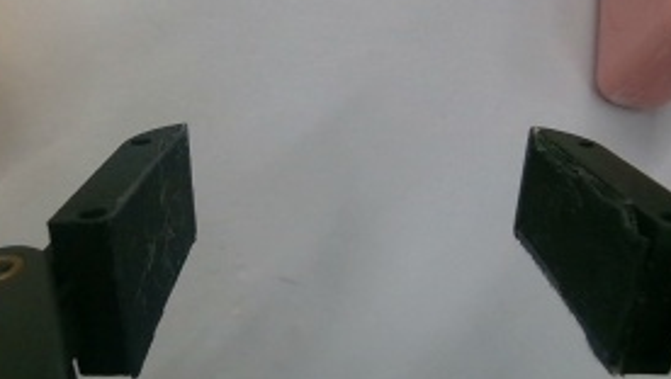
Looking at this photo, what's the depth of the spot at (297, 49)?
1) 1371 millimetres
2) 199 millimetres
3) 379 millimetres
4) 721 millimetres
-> 2
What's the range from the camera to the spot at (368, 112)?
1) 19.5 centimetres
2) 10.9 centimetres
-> 1
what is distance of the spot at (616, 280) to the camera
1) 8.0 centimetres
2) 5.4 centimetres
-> 1
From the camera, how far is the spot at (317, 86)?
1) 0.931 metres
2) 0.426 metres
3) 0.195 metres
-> 3
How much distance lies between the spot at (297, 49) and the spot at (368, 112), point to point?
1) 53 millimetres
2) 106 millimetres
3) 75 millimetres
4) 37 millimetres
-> 4
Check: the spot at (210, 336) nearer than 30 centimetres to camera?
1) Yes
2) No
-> 1
